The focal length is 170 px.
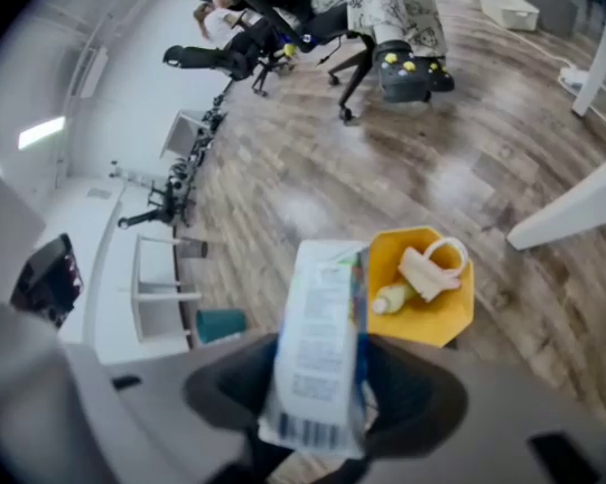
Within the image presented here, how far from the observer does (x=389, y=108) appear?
578 mm

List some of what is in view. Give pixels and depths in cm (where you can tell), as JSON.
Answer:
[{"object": "bottle", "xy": [397, 298], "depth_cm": 33.6}, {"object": "white packet", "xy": [318, 320]}]

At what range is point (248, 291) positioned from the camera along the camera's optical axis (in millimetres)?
1058

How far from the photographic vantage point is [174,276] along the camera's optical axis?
2551 millimetres

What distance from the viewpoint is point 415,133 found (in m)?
0.50

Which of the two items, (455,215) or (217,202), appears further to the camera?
(217,202)

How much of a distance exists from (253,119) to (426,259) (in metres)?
1.92

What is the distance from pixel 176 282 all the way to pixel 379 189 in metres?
3.14

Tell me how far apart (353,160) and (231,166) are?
1.39 metres

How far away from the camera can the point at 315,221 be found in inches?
29.88

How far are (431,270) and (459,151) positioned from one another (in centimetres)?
47.1

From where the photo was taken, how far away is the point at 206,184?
2117 millimetres

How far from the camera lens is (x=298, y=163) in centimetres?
90.6

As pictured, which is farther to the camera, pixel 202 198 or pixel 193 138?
pixel 193 138

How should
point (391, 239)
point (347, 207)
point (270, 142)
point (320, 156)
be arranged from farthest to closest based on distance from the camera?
1. point (270, 142)
2. point (320, 156)
3. point (347, 207)
4. point (391, 239)

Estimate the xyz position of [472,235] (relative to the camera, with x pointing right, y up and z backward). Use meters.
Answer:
(0.489, 0.026, -0.352)

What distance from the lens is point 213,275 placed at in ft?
4.91

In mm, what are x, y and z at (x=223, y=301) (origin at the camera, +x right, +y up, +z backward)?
(-667, -487, -1293)
